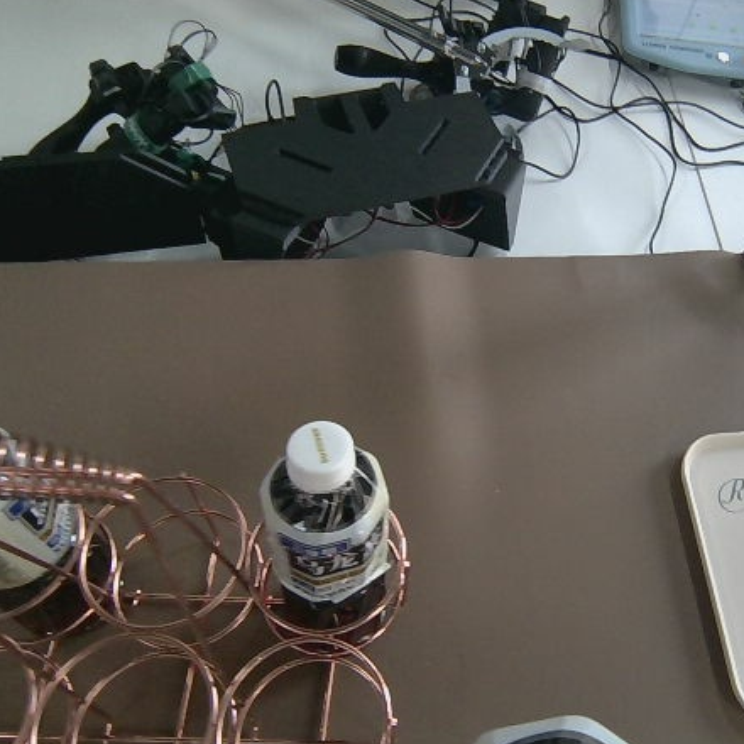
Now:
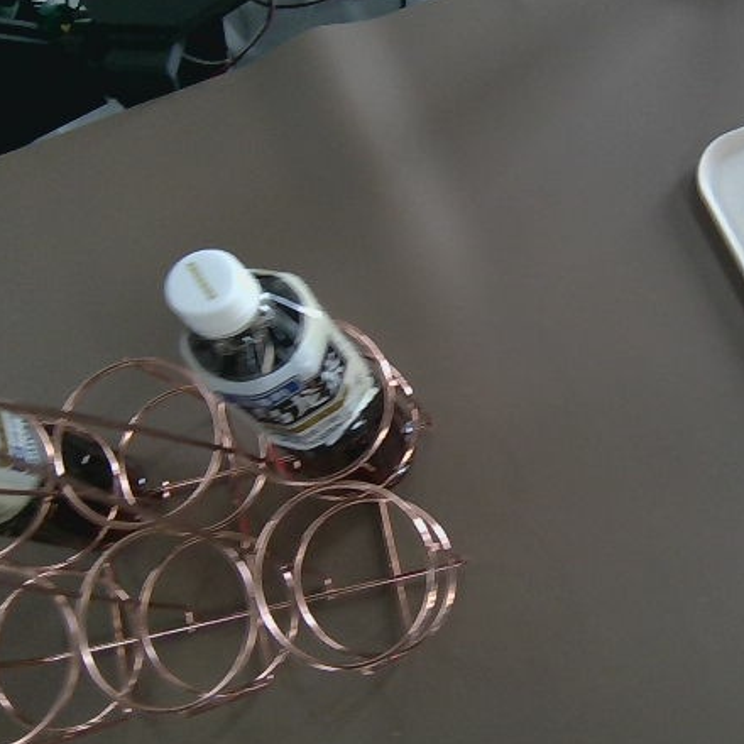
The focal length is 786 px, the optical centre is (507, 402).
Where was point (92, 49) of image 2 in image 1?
[225, 205]
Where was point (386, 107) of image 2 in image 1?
[456, 329]
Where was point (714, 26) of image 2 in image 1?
[720, 350]
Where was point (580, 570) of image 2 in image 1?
out of view
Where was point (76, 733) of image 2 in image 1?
out of view
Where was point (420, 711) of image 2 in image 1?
out of view
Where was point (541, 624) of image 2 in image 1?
out of view
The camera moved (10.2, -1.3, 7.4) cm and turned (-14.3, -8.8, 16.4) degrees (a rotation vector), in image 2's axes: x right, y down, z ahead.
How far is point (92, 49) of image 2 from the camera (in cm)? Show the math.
Same point in image 1: (225, 205)
Lens distortion: small
Without the rotation = (225, 205) rotated by (14.3, 8.8, -16.4) degrees = (263, 74)
Disparity in x = 263 - 92 = 171 px
Pixels from centre = 263 - 507 = -244 px
Depth = (focal length * move right - pixels from centre * move ahead) / disparity = (786 * 10.2 - (-244) * 7.4) / 171 = (8017.2 - (-1805.6)) / 171 = 9822.8 / 171 = 57.4 cm
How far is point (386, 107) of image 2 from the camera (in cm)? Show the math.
Same point in image 1: (456, 329)
Lens distortion: small
Without the rotation = (456, 329) rotated by (14.3, 8.8, -16.4) degrees = (528, 126)
Disparity in x = 528 - 386 = 142 px
Pixels from centre = 528 - 507 = 21 px
Depth = (focal length * move right - pixels from centre * move ahead) / disparity = (786 * 10.2 - 21 * 7.4) / 142 = (8017.2 - 155.4) / 142 = 7861.8 / 142 = 55.4 cm
